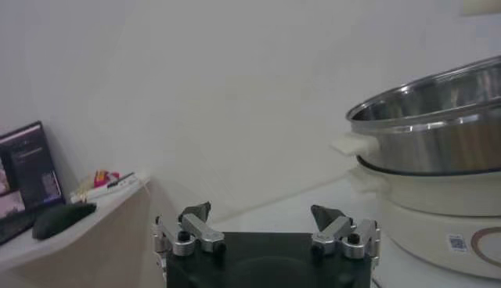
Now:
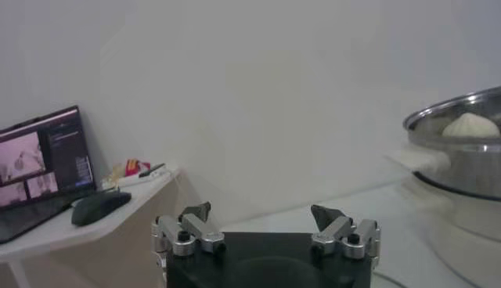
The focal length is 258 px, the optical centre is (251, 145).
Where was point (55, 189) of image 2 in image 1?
[22, 208]
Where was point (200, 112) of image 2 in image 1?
[166, 119]
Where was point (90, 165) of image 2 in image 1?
[57, 180]
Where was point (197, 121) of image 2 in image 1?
[163, 128]
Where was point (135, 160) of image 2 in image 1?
[104, 172]
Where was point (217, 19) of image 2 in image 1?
[174, 28]
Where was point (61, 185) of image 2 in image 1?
[28, 203]
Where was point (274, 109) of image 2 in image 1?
[237, 111]
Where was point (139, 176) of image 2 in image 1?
[108, 186]
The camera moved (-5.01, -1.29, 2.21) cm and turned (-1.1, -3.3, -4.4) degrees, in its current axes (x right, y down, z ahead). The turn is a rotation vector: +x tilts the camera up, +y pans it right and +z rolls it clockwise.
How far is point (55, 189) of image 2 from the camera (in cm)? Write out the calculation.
Match in image 1: (22, 208)
Lens distortion: small
With the camera's turn undone = (22, 208) rotated by (1.1, 3.3, 4.4) degrees = (44, 184)
Shift in x = 44 − 55 = -11 px
Pixels from centre = 44 − 251 = -207 px
Depth = (focal length × move right − pixels from centre × move ahead) / shift = (258 × (-5.01) − (-207) × 2.21) / (-11) = (-1292.58 − (-457.47)) / (-11) = -835.11 / (-11) = 75.9 cm
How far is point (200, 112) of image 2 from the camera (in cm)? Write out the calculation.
Match in image 1: (166, 119)
Lens distortion: small
With the camera's turn undone = (166, 119) rotated by (1.1, 3.3, 4.4) degrees = (184, 109)
Shift in x = 184 − 200 = -16 px
Pixels from centre = 184 − 251 = -67 px
Depth = (focal length × move right − pixels from centre × move ahead) / shift = (258 × (-5.01) − (-67) × 2.21) / (-16) = (-1292.58 − (-148.07)) / (-16) = -1144.51 / (-16) = 71.5 cm
